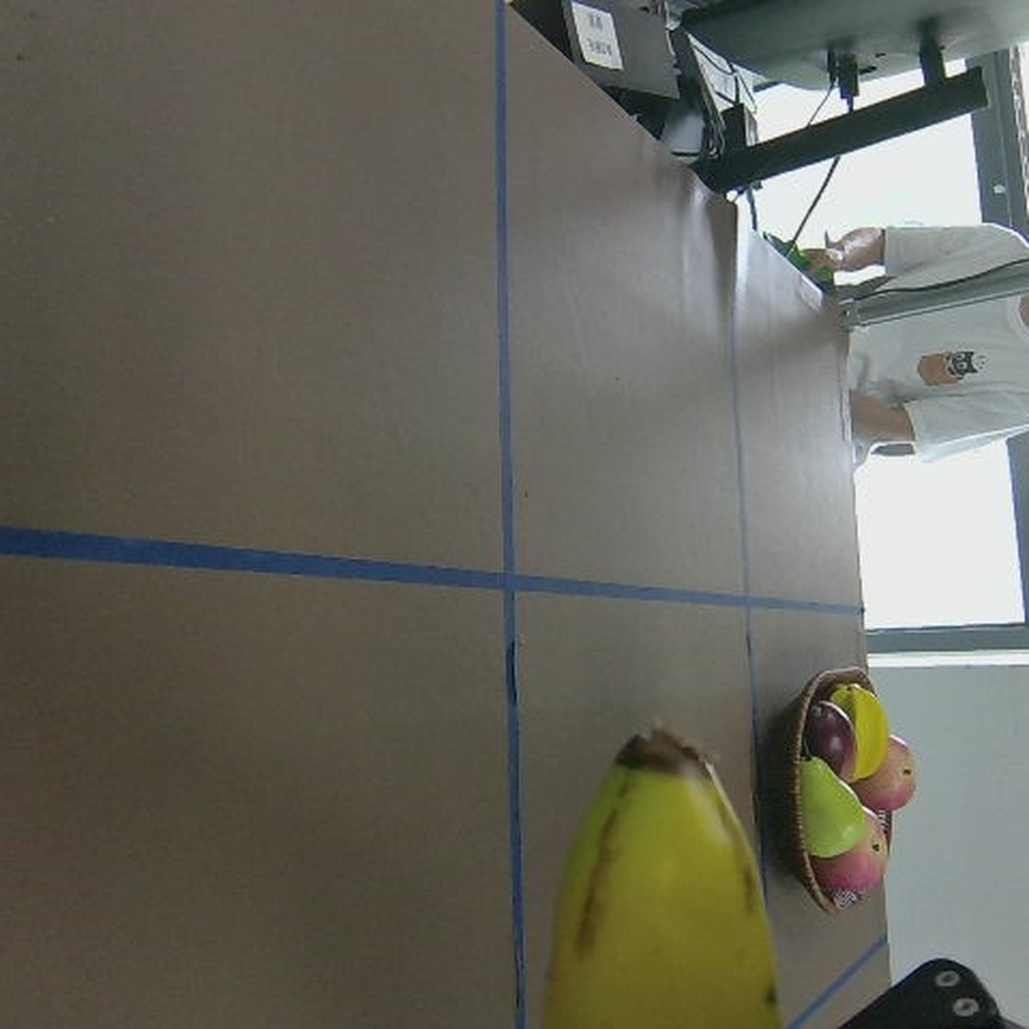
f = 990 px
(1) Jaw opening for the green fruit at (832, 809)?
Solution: 5.6 cm
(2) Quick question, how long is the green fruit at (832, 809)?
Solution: 7.9 cm
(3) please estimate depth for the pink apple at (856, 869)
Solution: 93.0 cm
